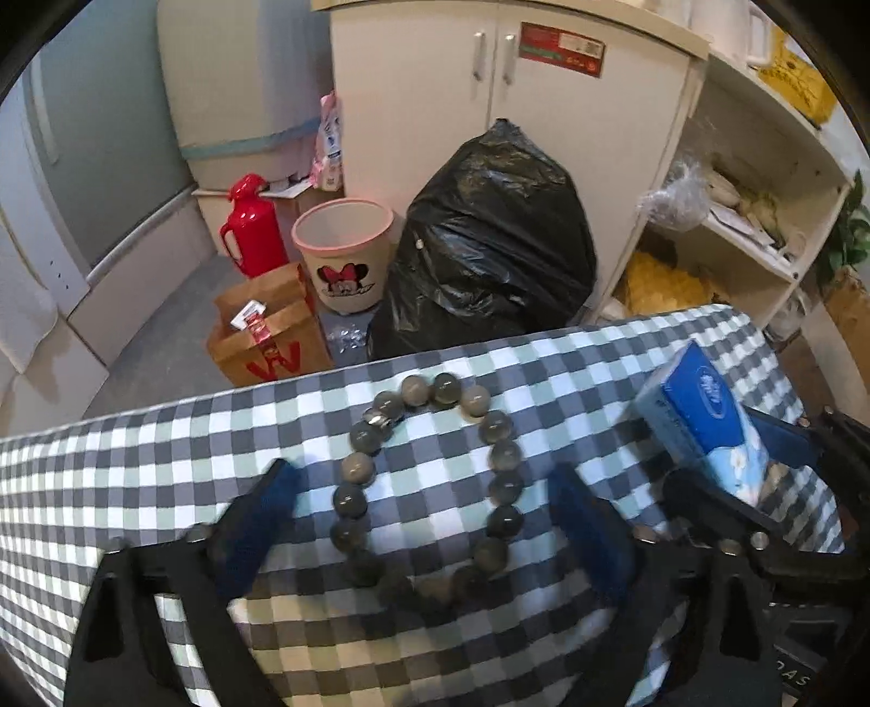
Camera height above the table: 4.5 inches
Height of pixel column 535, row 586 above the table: 0.0 inches
